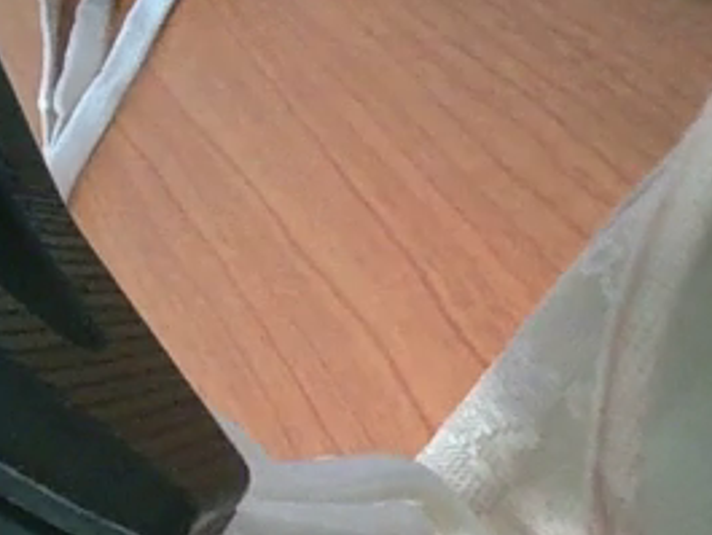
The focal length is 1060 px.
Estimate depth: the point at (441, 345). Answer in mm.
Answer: 213 millimetres
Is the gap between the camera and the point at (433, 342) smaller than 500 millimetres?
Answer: yes
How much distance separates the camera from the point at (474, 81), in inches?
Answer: 9.6 inches
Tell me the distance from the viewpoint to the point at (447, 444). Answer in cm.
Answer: 12.3 centimetres
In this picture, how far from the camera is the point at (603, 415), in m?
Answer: 0.108 metres
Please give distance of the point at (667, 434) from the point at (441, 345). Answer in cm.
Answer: 10.5 centimetres
